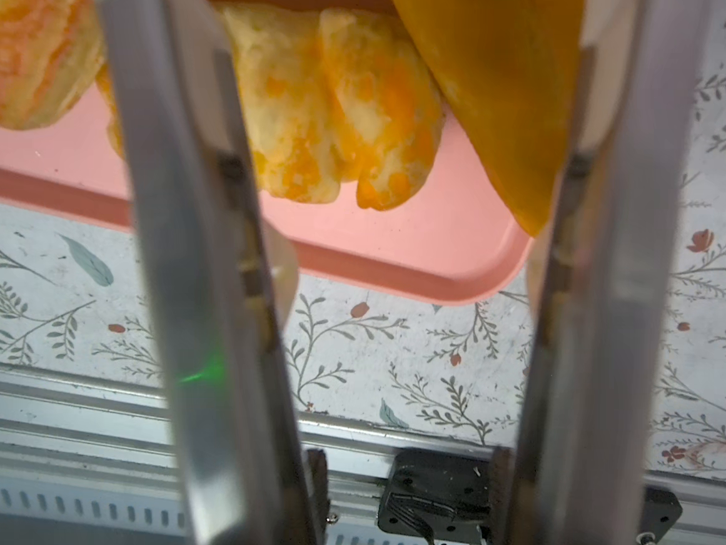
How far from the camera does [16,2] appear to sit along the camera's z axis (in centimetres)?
10.4

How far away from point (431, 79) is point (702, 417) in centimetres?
26.3

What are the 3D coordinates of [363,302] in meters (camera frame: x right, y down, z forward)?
(0.002, 0.014, 0.220)

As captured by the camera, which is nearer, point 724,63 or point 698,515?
point 724,63

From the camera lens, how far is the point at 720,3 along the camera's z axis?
0.450 ft

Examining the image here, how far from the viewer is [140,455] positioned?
0.956 feet

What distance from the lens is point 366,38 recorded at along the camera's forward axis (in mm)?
118

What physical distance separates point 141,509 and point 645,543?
0.34 m

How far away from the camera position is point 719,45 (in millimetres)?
144

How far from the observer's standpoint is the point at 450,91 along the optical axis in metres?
0.12

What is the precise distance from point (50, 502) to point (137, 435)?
9.2cm

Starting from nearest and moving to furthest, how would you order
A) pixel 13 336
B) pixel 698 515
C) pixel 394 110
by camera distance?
pixel 394 110 → pixel 13 336 → pixel 698 515

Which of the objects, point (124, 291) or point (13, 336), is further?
point (13, 336)

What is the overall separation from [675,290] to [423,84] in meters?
0.17

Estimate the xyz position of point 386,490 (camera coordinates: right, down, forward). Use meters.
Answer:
(0.018, 0.131, 0.284)

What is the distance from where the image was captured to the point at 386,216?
19.1cm

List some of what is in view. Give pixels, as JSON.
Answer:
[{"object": "smooth orange loaf", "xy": [496, 32]}]

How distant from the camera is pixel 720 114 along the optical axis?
0.513 ft
